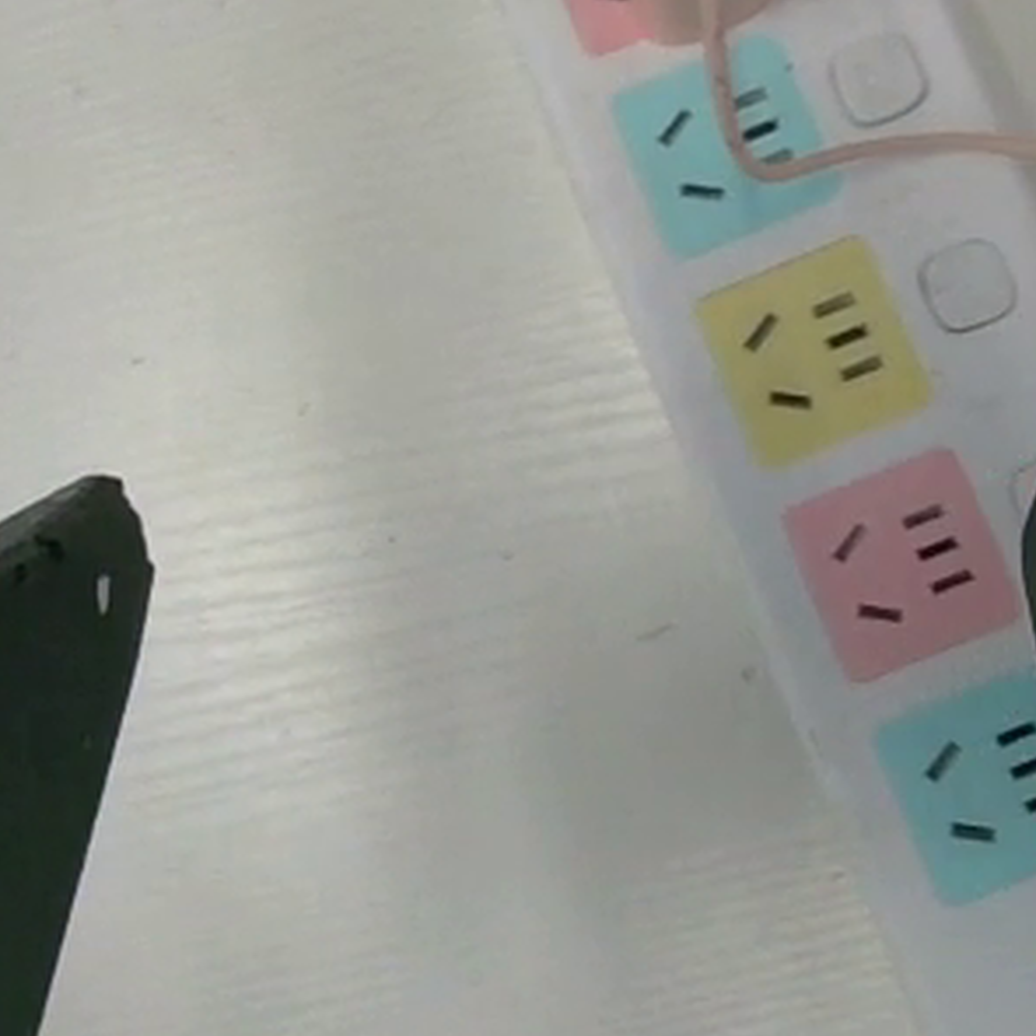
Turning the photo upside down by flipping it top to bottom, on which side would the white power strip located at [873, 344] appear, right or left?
Right

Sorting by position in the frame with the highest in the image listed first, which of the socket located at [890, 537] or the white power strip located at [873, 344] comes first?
The white power strip

